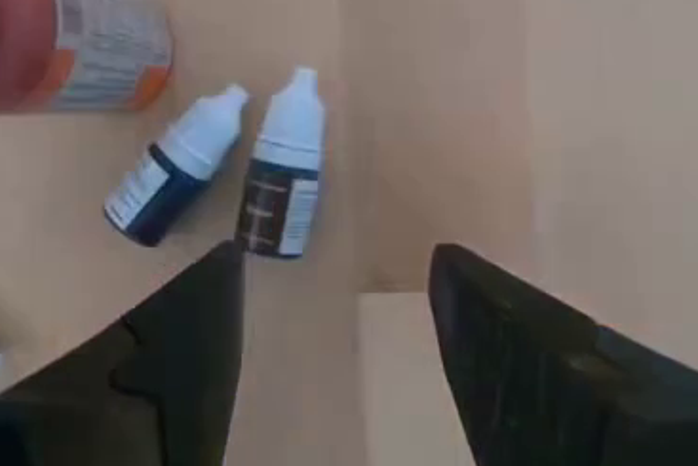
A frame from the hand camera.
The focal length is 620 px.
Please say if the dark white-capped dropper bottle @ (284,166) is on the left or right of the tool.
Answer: Left
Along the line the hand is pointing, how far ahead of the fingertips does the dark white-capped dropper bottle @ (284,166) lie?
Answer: 53 mm
